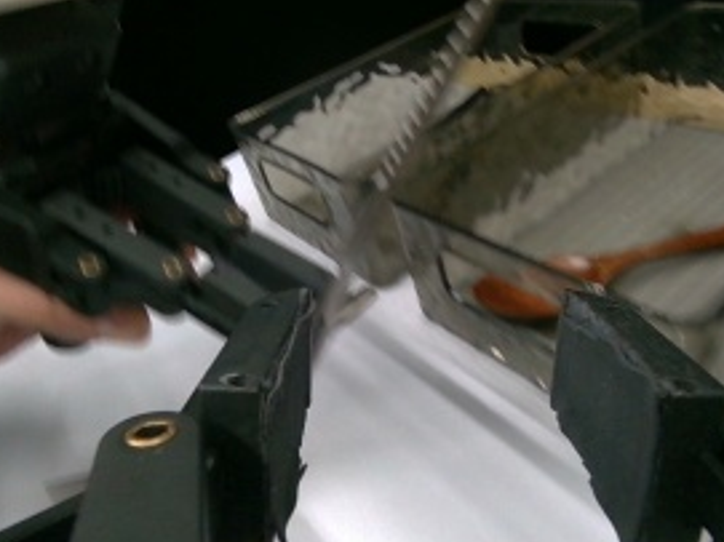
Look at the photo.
Say which is nearer to the lens: the spot at pixel x=217, y=324 or the spot at pixel x=682, y=12. -> The spot at pixel x=217, y=324, it seems.
distance from camera to the spot at pixel x=252, y=481, in centimetres? Roughly is fine. -> It's roughly 7 centimetres from the lens.
Range to the spot at pixel x=655, y=287, in centimetres? Roughly is fine. -> The depth is 28 centimetres.
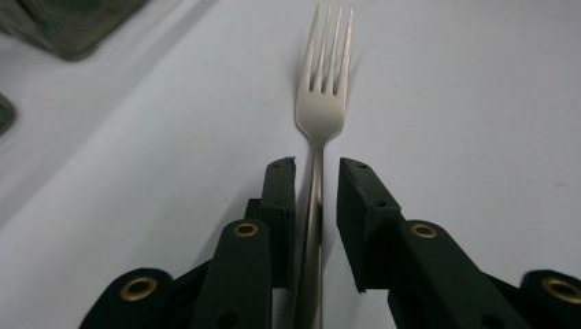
Say which is nearer to the lens: the spot at pixel x=514, y=87 or the spot at pixel x=129, y=95. -> The spot at pixel x=129, y=95, it seems.
distance from camera to the spot at pixel x=521, y=183, in centimetres? Roughly is fine. -> It's roughly 13 centimetres from the lens.
Range to the spot at pixel x=510, y=63, in centimetres? Roughly is fine. -> The depth is 17 centimetres.
